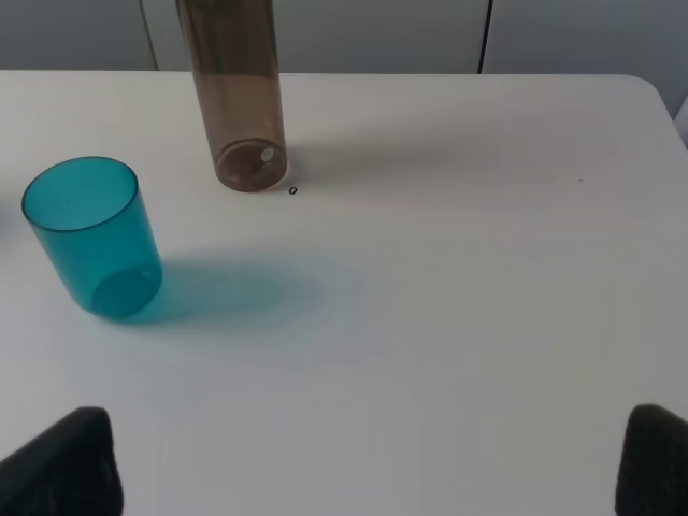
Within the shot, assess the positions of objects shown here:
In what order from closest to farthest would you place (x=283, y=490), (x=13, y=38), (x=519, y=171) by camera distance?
1. (x=283, y=490)
2. (x=519, y=171)
3. (x=13, y=38)

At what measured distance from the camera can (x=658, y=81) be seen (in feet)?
2.50

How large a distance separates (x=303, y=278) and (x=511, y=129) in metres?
0.25

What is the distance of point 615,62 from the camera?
748 millimetres

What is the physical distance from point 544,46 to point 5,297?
1.962 feet

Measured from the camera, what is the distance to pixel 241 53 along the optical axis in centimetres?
43.6

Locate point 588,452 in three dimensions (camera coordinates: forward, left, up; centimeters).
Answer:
(39.8, -14.6, -11.6)

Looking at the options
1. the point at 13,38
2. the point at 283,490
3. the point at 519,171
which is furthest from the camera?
the point at 13,38

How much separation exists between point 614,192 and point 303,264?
0.26m

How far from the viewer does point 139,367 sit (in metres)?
0.43

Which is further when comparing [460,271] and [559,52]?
[559,52]

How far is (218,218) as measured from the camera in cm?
51.6

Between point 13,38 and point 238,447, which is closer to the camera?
point 238,447

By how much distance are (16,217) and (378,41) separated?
17.04 inches

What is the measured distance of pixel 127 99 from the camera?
0.61 metres

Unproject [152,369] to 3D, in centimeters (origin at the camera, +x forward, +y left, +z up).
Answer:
(42.9, 12.7, -7.1)

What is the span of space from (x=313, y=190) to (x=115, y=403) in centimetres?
22.5

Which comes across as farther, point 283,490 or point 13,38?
point 13,38

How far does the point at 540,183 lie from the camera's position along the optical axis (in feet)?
1.80

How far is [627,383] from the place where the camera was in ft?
1.40

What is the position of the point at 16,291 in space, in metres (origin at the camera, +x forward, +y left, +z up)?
(0.467, 0.233, -0.023)

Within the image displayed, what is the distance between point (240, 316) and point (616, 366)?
0.836ft

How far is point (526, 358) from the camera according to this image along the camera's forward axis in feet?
1.44
